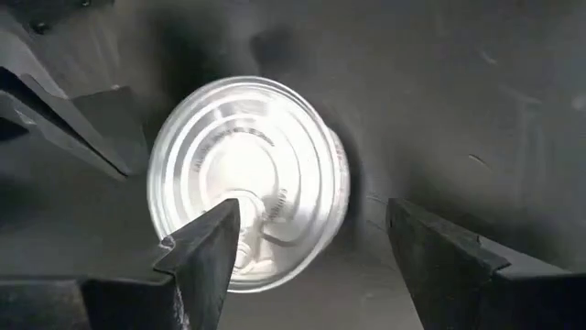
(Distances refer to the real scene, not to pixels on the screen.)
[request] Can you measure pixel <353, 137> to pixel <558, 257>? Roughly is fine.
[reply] 9 centimetres.
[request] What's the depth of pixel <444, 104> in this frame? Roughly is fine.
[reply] 13 centimetres.
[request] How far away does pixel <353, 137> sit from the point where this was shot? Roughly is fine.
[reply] 14 centimetres.
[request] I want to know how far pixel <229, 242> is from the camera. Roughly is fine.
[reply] 9 centimetres.
